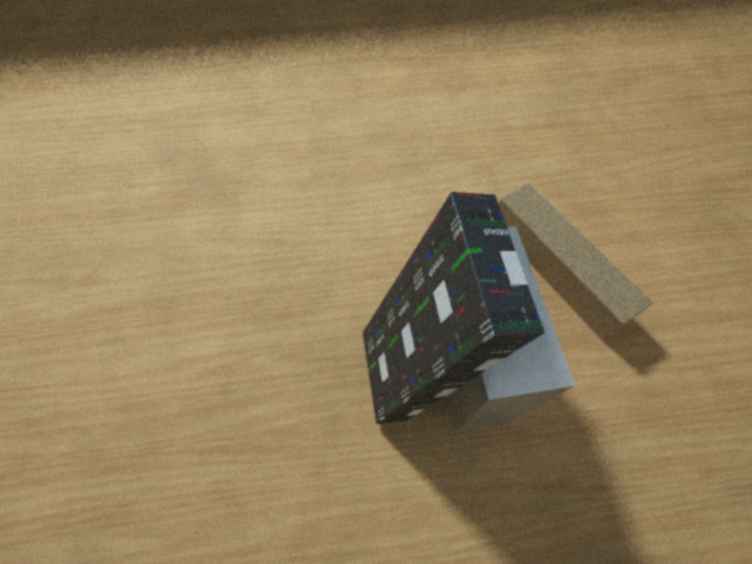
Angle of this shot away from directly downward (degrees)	27
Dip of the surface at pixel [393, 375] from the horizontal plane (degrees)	74
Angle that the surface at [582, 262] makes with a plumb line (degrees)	90
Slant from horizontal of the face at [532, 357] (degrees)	0
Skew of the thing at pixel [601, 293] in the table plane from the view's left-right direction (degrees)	57
